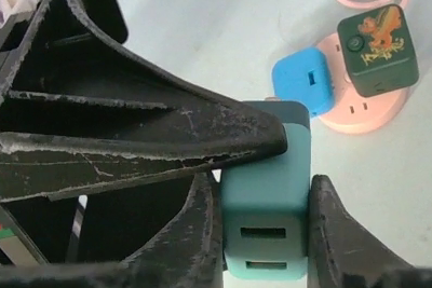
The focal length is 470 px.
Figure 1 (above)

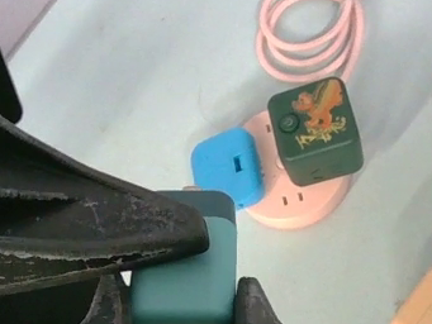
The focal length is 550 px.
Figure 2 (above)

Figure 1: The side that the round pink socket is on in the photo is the right.
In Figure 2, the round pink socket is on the right.
